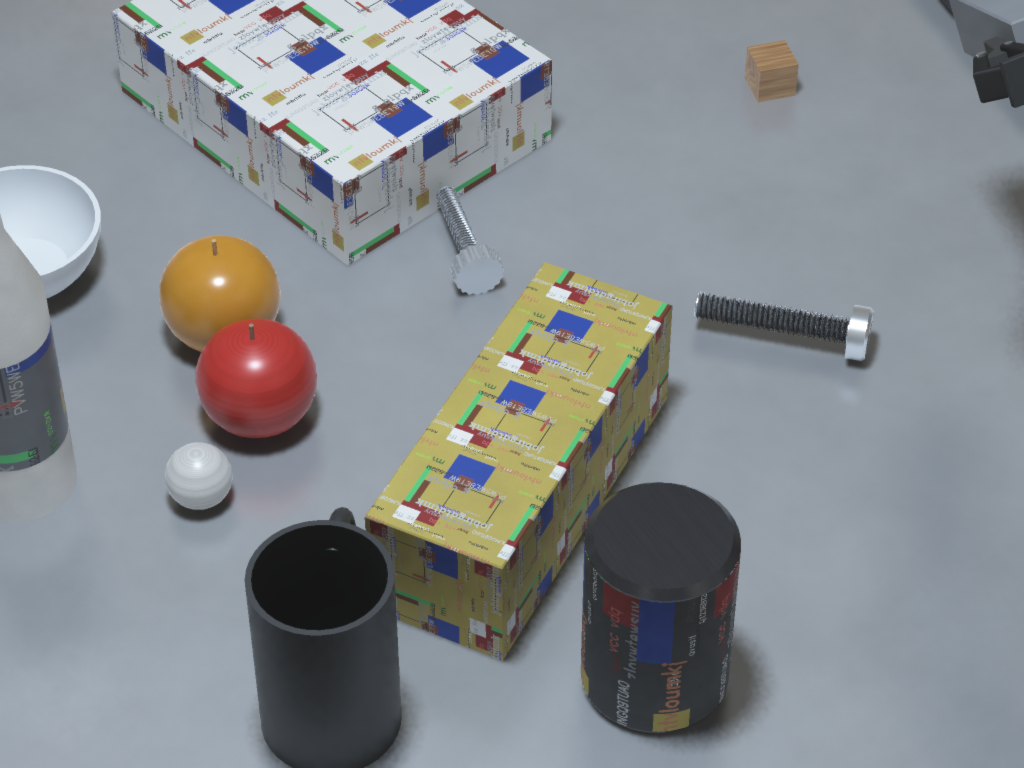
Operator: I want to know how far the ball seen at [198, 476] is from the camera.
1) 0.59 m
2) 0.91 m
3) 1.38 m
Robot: 3
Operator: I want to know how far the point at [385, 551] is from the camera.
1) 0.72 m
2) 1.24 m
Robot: 2
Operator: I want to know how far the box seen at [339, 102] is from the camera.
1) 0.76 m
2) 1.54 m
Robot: 2
